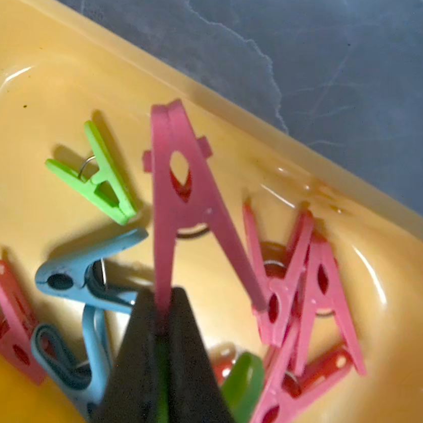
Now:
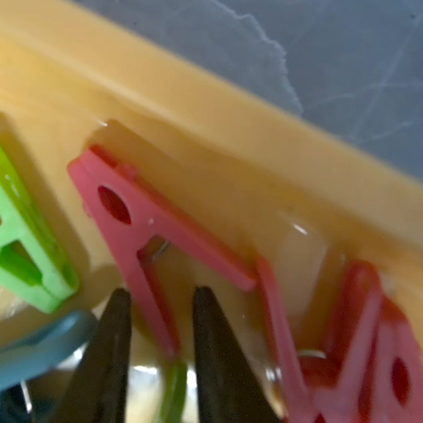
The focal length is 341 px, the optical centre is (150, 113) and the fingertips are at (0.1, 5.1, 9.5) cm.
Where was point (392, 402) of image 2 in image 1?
[317, 290]
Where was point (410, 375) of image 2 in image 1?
[328, 274]
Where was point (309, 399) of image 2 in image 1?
[268, 285]
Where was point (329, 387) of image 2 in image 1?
[280, 278]
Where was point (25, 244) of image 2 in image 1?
[111, 184]
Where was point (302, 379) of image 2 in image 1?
[265, 273]
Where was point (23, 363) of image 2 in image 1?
[107, 248]
